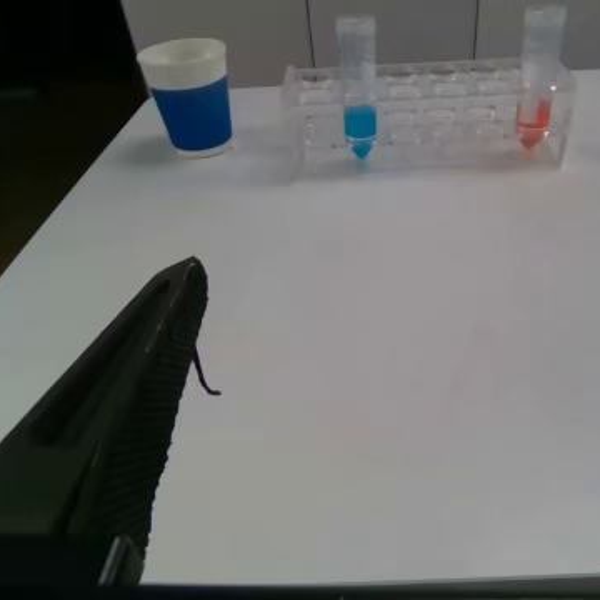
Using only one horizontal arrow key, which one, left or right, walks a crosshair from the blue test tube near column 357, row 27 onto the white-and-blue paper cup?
left
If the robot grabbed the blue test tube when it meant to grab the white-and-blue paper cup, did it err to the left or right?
right
